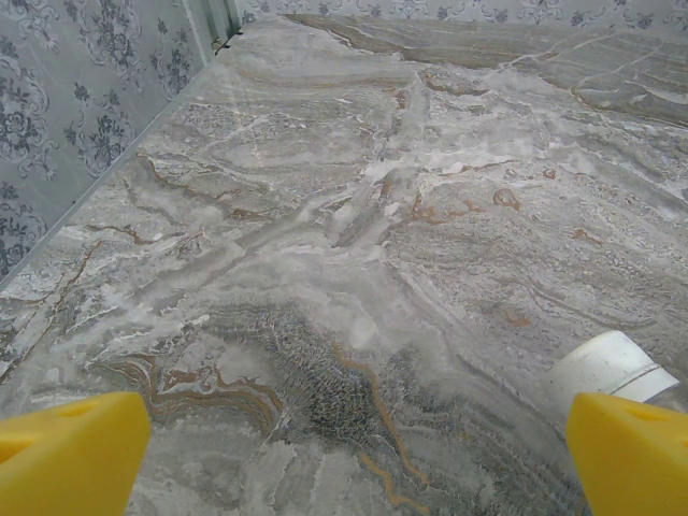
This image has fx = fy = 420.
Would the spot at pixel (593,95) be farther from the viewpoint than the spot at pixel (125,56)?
No.
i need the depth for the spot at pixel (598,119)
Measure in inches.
10.4 in.
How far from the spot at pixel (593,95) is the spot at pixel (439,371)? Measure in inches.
9.1 in.
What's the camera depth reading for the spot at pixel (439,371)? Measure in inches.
6.5 in.
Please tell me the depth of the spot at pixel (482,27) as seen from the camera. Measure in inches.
14.0 in.
